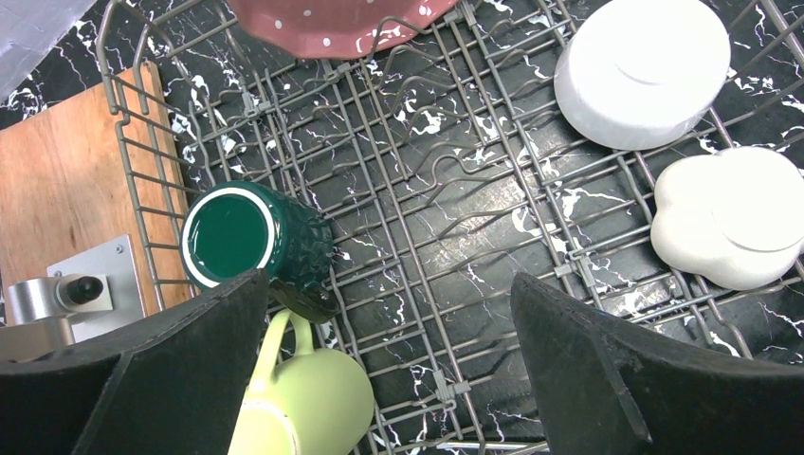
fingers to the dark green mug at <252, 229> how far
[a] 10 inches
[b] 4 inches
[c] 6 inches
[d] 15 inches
c
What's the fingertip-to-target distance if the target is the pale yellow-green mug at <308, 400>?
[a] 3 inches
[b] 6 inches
b
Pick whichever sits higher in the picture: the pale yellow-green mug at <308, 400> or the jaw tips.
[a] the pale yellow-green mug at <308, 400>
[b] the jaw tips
b
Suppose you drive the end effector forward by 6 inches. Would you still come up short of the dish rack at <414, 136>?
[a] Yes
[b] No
a
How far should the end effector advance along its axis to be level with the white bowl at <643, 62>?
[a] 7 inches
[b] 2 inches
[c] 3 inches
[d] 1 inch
a
